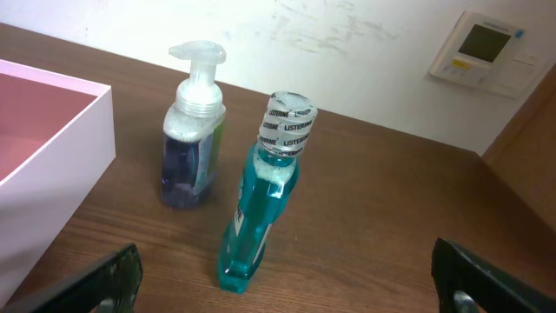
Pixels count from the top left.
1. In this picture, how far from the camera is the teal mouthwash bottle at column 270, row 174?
approximately 184 millimeters
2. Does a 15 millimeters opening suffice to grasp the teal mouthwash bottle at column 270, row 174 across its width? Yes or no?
no
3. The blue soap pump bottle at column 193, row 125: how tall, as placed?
approximately 168 millimeters
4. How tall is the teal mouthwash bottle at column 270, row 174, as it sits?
approximately 176 millimeters
